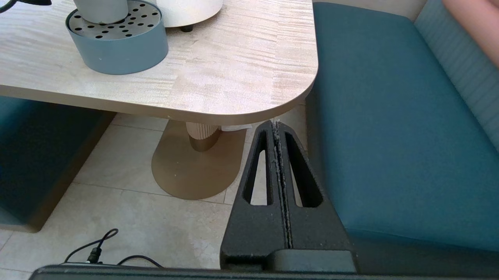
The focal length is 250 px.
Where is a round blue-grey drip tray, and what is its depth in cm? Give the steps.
Location: (122, 47)
Endpoints: (76, 46), (164, 30)
Size in pixels = √((164 - 76)² + (46 - 30)²) = 89 px
Actual size ≈ 11.4 cm
Distance = focal length · actual size / size in pixels = 250 · 11.4 / 89 = 32.0 cm
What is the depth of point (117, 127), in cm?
118.6
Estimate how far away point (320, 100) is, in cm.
83.4
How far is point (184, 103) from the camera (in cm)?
32.4
